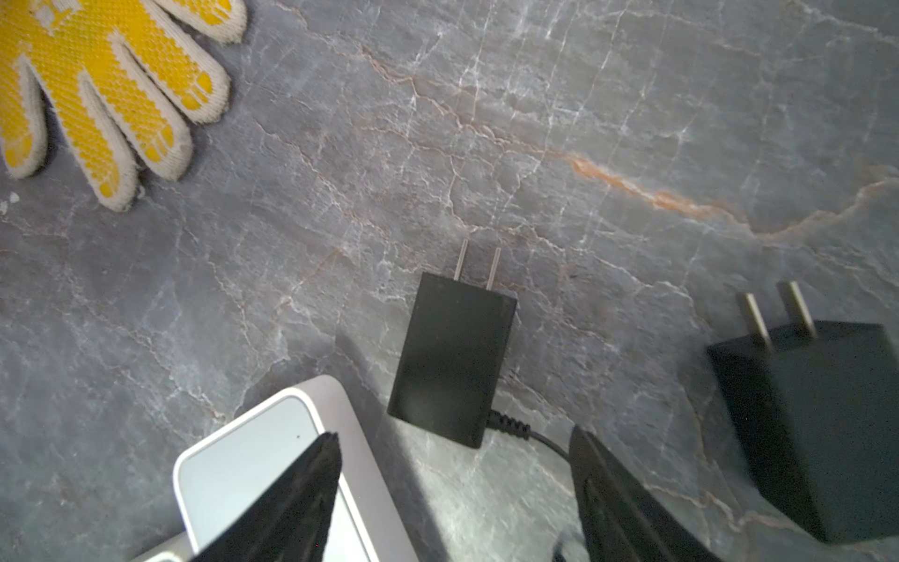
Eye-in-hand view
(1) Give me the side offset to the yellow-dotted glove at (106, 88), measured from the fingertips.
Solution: left: 18.6 cm
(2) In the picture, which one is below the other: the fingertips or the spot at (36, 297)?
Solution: the fingertips
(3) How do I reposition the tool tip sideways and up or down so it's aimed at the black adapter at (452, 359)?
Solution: right: 0.1 cm / up: 1.4 cm
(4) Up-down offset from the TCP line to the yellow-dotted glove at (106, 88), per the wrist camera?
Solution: up: 9.3 cm
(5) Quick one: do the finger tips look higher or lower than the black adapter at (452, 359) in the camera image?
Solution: lower
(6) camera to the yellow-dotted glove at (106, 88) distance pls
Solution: 17.1 cm
